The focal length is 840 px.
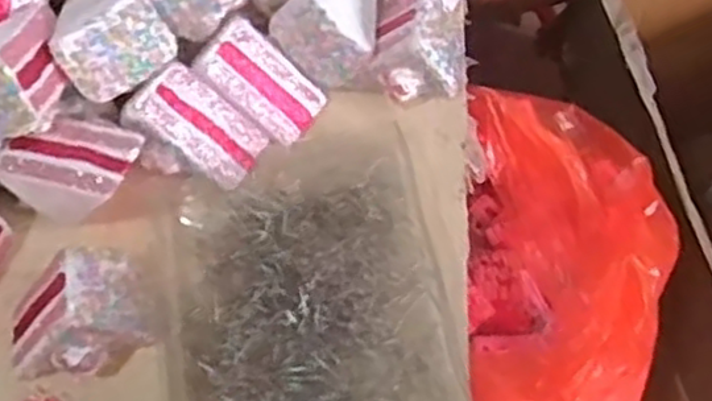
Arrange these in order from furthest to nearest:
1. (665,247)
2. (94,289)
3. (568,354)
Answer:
(665,247) > (568,354) > (94,289)

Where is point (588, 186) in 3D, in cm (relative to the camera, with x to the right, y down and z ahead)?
(21.0, -1.2, 74.9)

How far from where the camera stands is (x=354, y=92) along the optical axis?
64.2 centimetres

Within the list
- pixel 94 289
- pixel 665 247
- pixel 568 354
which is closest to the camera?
pixel 94 289

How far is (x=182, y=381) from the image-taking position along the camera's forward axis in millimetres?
549

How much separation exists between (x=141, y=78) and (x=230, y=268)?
141 mm

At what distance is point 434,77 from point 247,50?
0.445ft

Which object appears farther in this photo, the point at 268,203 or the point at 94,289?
the point at 268,203

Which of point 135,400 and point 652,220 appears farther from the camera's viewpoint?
point 652,220

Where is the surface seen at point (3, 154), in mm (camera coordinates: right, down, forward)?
(-230, -31, 574)

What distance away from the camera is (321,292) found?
55.5cm

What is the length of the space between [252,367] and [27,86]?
22.2 cm

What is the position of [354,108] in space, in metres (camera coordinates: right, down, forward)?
(-0.001, -0.070, 0.637)

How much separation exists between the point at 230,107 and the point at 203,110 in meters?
0.018

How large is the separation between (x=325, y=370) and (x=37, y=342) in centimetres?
17.7

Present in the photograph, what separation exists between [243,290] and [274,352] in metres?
0.048

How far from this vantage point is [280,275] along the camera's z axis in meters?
0.562

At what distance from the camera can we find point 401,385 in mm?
531

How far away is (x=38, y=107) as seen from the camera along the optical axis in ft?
1.767

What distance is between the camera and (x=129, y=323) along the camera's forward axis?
0.542 m

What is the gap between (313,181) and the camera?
0.605 m

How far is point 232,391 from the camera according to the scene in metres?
0.540
